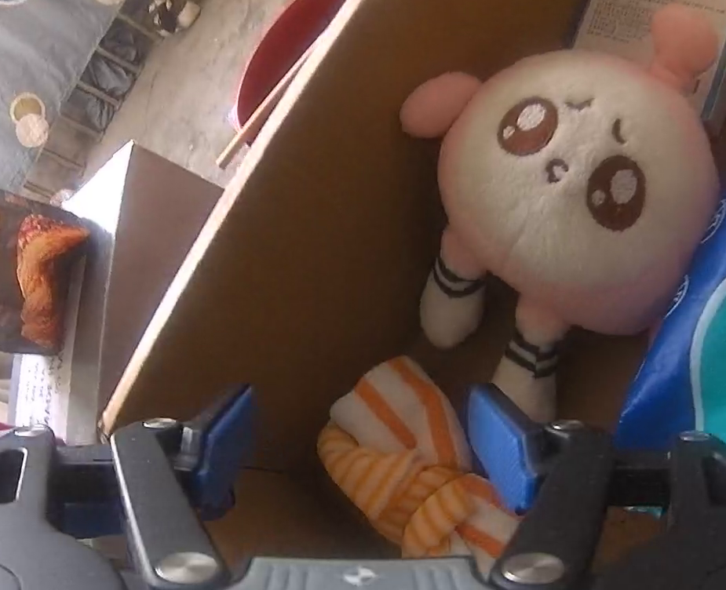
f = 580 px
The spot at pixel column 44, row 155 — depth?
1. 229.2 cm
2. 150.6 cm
1
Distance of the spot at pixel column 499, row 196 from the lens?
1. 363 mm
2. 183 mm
2
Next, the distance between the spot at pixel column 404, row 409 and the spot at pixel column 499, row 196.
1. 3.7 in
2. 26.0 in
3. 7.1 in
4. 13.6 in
1
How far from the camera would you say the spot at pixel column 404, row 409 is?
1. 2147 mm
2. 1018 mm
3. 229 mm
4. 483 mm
3
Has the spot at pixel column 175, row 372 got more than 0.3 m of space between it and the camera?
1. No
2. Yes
1
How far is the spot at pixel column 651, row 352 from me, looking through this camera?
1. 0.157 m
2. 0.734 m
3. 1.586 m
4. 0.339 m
1
